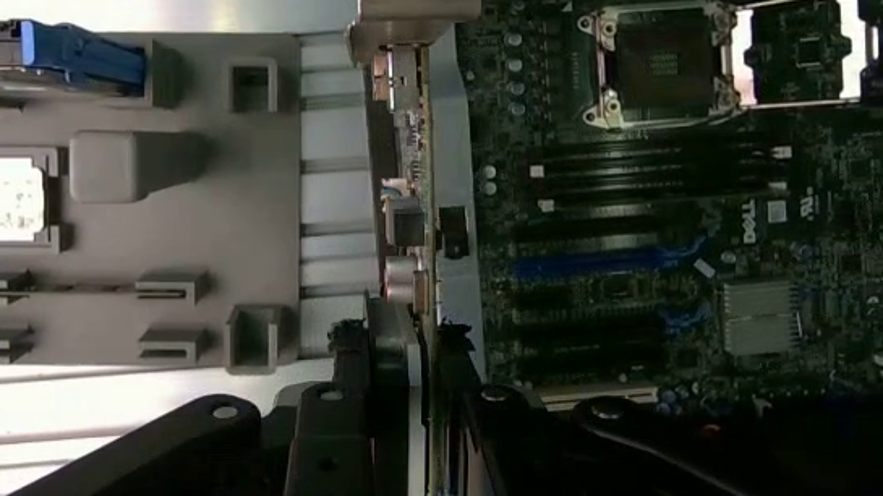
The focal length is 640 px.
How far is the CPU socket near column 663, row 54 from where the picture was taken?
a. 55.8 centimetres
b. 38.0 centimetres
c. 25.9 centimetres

b

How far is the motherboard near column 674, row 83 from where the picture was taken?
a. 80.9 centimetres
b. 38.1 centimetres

b

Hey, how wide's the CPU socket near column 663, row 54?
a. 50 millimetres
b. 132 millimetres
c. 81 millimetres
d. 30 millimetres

c

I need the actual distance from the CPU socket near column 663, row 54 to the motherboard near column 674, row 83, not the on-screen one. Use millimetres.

19 millimetres

